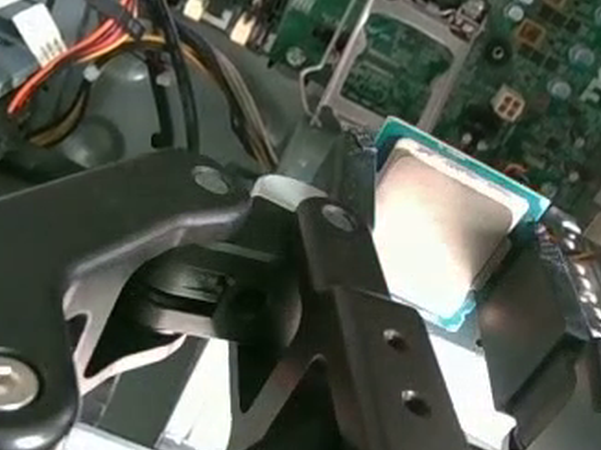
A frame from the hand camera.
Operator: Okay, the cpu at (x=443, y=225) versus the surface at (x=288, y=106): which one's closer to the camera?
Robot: the cpu at (x=443, y=225)
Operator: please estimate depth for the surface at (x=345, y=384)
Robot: ~8.0 cm
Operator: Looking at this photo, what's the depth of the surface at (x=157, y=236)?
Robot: ~9.6 cm
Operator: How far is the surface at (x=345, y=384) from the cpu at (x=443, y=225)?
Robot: ~7.4 cm
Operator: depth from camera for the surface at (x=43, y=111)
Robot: ~36.0 cm
